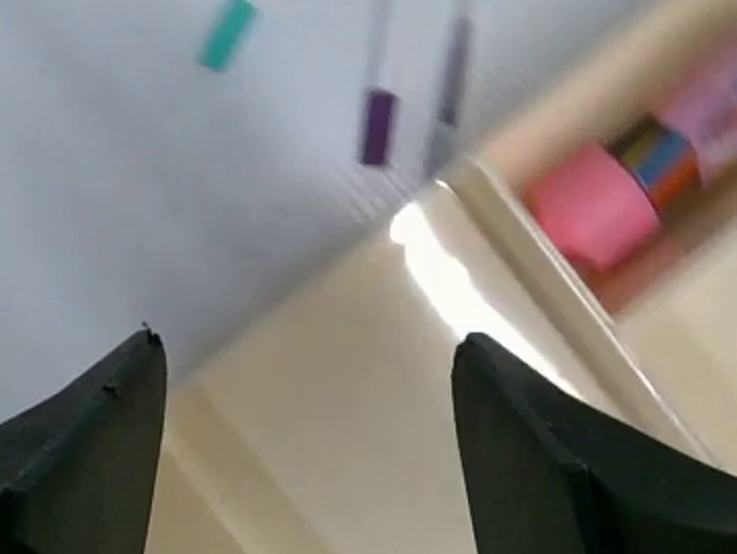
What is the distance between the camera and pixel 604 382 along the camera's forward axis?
32.5 centimetres

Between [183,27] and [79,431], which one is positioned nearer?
[79,431]

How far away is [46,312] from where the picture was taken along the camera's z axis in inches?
13.08

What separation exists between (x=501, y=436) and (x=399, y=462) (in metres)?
0.221

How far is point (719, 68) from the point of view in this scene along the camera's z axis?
280mm

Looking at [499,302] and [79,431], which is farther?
[499,302]

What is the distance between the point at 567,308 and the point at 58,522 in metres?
0.242

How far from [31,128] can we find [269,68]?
10.3 centimetres

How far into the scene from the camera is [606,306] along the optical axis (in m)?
0.272

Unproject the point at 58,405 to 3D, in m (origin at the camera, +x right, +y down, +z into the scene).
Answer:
(-0.042, 0.017, 0.108)

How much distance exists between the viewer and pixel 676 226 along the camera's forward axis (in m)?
0.288

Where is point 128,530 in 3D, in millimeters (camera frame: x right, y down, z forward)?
(-36, 38, 120)

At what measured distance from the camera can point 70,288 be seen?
0.332 meters

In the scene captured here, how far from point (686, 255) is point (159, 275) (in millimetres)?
200

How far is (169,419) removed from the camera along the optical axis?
0.325 m

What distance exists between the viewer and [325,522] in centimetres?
33.0

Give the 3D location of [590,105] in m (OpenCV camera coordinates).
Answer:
(0.087, -0.068, 0.321)

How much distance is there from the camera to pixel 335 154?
32.8 centimetres

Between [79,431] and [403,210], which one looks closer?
[79,431]

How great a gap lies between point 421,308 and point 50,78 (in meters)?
0.181

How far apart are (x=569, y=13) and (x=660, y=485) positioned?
0.909 feet
